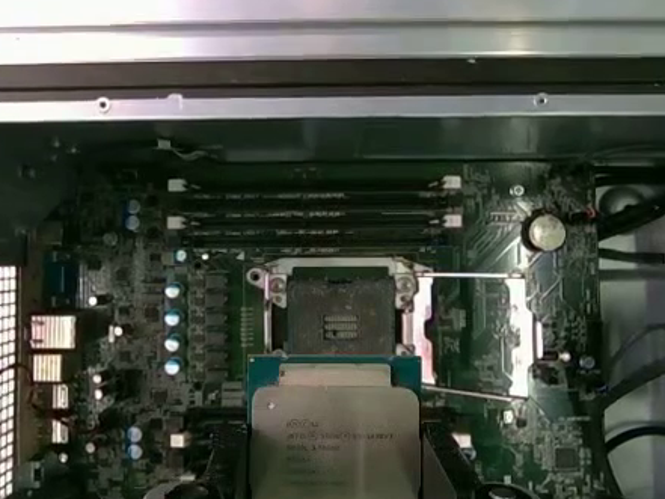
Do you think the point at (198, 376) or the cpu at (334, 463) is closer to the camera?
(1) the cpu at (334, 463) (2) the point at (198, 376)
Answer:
1
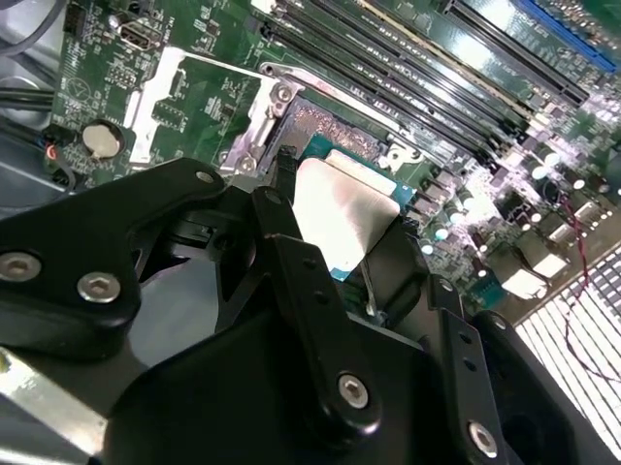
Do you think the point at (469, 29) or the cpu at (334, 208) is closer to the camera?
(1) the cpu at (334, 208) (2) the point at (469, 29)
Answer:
1
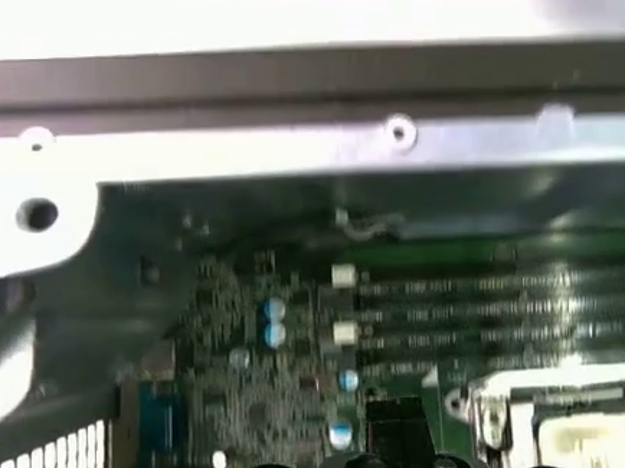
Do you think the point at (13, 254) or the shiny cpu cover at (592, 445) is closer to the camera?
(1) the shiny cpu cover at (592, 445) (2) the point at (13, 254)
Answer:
2
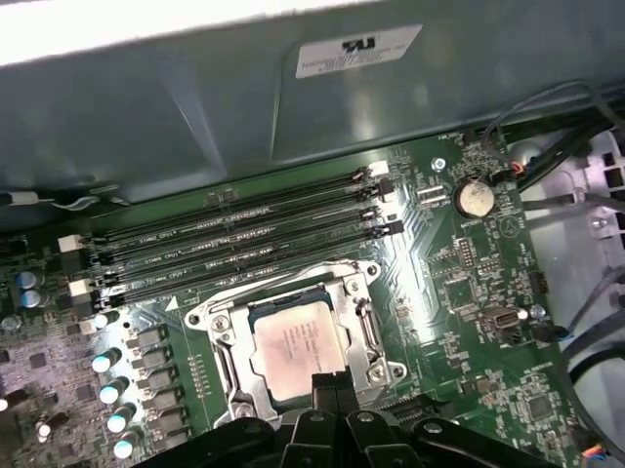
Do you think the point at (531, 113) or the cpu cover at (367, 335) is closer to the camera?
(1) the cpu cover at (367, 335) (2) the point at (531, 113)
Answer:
1
